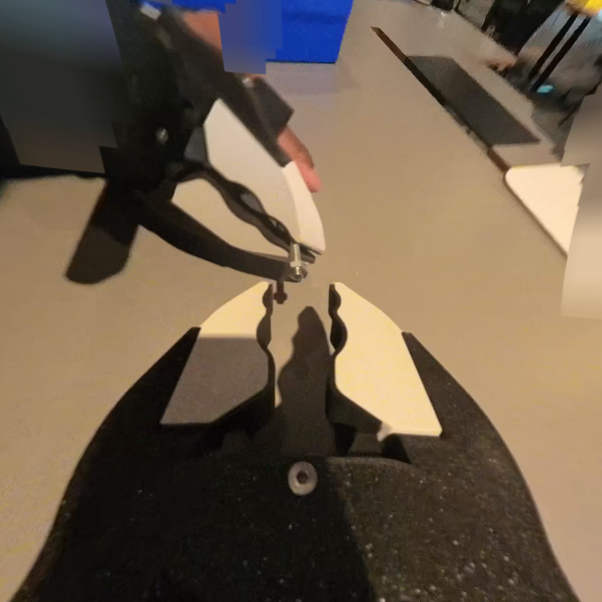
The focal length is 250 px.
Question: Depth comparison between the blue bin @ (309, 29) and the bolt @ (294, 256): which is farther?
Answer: blue bin

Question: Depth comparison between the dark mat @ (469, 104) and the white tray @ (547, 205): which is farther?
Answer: dark mat

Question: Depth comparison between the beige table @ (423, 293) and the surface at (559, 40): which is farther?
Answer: surface at (559, 40)

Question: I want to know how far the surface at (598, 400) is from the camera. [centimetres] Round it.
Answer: 19

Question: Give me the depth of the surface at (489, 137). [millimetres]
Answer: 344

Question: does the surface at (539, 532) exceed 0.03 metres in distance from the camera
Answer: Yes

